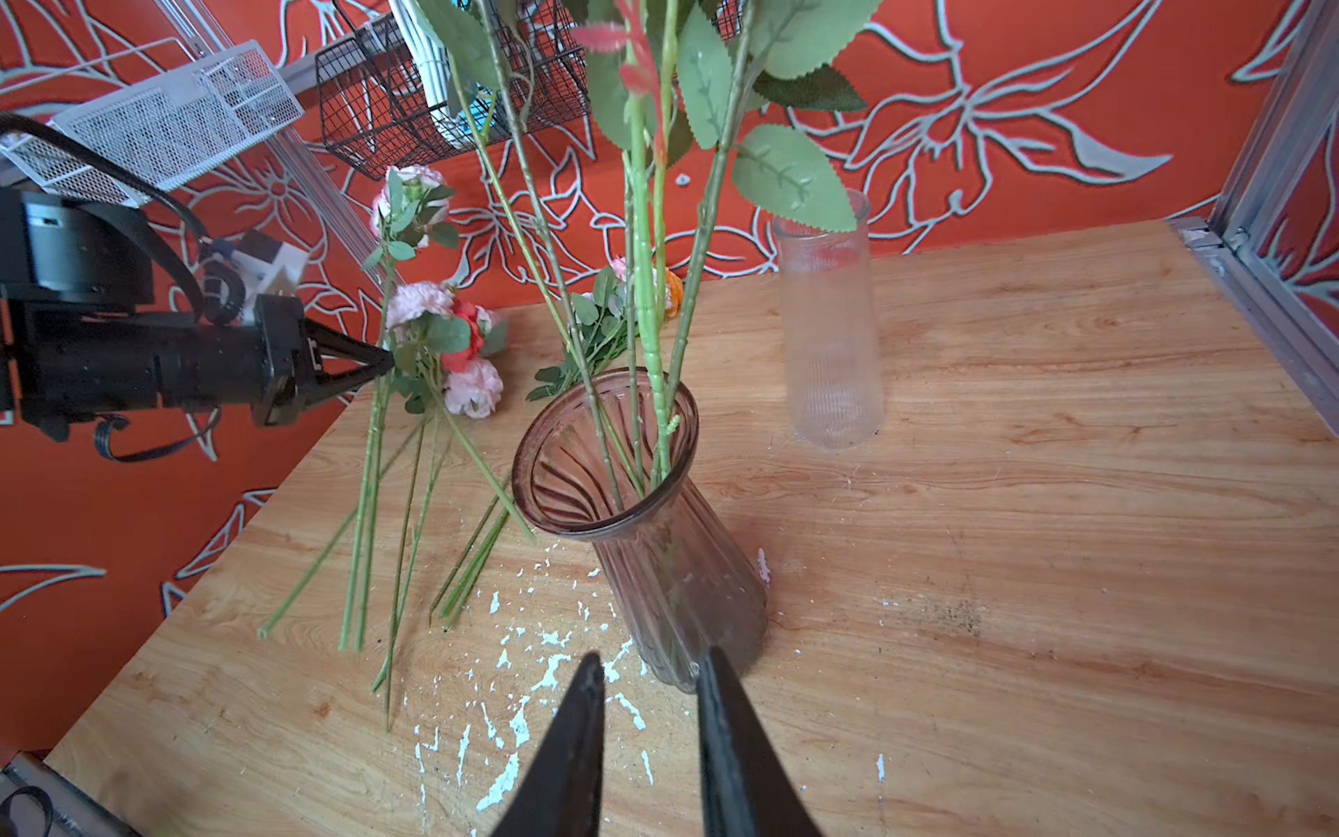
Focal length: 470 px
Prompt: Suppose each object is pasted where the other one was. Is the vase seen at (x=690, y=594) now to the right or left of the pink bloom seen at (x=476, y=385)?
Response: Left.

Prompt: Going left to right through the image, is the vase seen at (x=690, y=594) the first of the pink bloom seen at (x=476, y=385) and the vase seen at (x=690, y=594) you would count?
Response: No.

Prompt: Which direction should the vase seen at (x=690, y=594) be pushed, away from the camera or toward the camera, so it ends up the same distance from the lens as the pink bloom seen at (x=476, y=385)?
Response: Away from the camera.

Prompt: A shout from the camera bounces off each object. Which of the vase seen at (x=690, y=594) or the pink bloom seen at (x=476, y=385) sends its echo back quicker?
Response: The vase.

